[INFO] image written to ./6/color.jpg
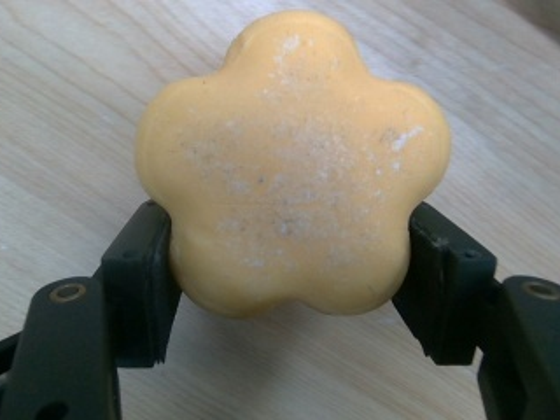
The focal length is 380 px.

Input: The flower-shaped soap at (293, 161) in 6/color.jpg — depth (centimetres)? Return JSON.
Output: {"answer_cm": 7.1}
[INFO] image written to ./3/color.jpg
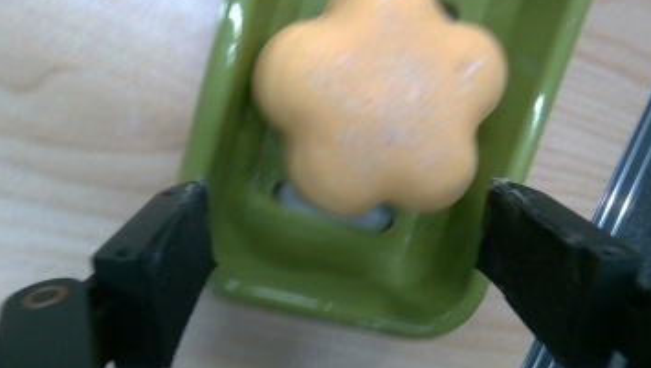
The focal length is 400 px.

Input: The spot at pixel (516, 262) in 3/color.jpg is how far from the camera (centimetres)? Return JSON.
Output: {"answer_cm": 8.2}
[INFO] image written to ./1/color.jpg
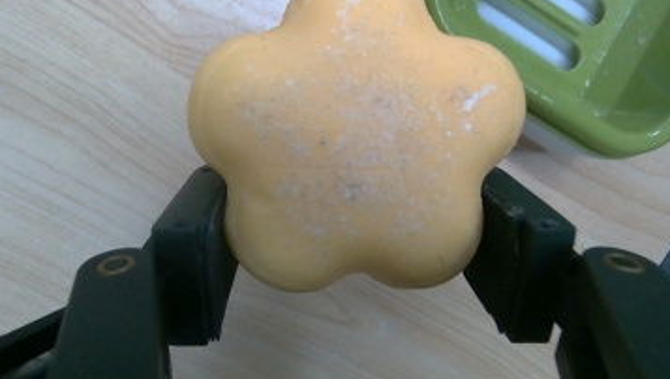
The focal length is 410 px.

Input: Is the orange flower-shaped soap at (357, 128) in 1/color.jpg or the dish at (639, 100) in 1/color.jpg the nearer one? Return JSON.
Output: {"answer": "orange flower-shaped soap"}
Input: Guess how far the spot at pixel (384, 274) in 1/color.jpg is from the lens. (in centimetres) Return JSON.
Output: {"answer_cm": 8.0}
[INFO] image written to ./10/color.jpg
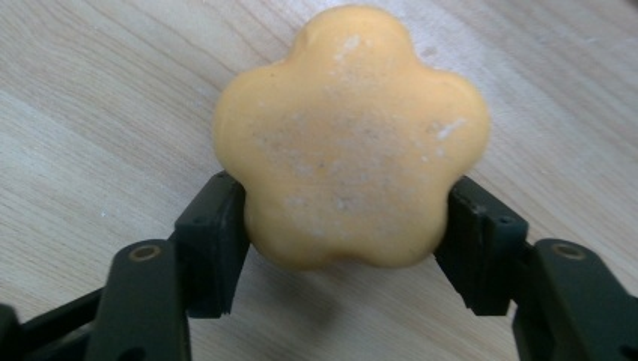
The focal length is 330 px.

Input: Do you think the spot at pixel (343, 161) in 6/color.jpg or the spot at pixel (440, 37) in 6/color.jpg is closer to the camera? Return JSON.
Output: {"answer": "spot at pixel (343, 161) in 6/color.jpg"}
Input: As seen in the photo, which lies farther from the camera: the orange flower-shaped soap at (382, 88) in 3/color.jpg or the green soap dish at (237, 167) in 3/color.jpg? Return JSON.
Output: {"answer": "green soap dish"}
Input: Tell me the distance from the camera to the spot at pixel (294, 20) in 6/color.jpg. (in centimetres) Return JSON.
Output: {"answer_cm": 7.0}
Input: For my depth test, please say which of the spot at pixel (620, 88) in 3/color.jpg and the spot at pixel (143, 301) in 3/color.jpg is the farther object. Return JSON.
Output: {"answer": "spot at pixel (620, 88) in 3/color.jpg"}
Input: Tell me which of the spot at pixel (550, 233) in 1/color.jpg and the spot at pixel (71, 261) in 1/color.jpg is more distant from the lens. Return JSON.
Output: {"answer": "spot at pixel (71, 261) in 1/color.jpg"}
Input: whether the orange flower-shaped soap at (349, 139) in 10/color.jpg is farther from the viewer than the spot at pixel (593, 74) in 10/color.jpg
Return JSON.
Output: {"answer": false}
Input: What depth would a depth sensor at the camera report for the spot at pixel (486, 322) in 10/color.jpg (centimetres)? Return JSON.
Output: {"answer_cm": 12.3}
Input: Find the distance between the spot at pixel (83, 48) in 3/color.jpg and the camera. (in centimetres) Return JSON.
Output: {"answer_cm": 12.5}
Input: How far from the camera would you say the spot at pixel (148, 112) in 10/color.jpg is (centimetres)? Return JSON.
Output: {"answer_cm": 10.0}
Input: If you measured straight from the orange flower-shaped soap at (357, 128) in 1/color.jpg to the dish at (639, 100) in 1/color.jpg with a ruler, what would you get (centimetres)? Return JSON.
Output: {"answer_cm": 11.2}
